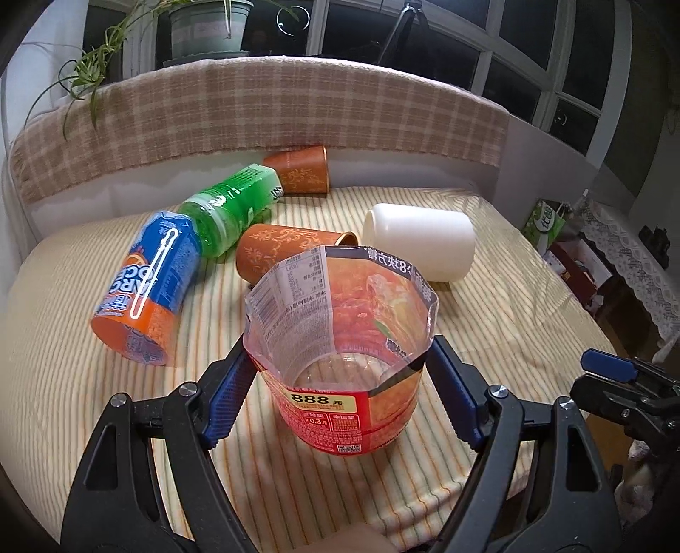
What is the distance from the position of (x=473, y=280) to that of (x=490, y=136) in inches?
12.99

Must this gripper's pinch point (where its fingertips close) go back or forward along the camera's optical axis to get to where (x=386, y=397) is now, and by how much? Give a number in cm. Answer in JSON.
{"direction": "back", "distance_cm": 4.4}

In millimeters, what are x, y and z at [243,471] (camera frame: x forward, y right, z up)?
(119, -61, -127)

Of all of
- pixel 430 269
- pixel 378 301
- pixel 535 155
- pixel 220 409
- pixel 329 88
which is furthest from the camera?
pixel 535 155

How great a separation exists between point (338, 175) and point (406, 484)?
39.6cm

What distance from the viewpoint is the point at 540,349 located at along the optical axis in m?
0.21

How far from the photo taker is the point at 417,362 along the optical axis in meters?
0.09

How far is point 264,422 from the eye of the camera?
0.15 m

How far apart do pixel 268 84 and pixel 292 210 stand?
0.17m

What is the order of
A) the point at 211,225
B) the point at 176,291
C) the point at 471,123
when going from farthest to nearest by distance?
1. the point at 471,123
2. the point at 211,225
3. the point at 176,291

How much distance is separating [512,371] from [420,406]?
10.4 cm

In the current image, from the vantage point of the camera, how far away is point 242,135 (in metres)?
0.30

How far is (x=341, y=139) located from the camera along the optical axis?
0.35 meters

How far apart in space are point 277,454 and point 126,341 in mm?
127

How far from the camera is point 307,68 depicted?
0.861ft

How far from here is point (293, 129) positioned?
32.0 centimetres

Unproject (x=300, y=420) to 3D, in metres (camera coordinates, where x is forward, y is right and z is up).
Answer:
(0.098, -0.018, -0.065)

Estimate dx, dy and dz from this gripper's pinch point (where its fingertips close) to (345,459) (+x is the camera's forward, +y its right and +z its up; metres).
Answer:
(0.005, 0.003, -0.088)

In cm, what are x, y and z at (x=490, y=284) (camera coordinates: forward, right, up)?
(27.2, 17.5, -1.9)

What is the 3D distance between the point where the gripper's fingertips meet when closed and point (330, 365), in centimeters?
4.5

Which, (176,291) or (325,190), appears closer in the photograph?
(176,291)

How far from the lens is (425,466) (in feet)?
0.44

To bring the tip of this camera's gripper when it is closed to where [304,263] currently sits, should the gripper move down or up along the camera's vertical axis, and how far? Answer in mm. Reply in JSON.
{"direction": "up", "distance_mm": 38}

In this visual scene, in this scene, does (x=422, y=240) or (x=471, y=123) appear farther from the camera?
(x=471, y=123)

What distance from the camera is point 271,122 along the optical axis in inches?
11.88

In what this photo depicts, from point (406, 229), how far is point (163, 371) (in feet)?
0.75

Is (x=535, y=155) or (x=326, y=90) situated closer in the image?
(x=326, y=90)
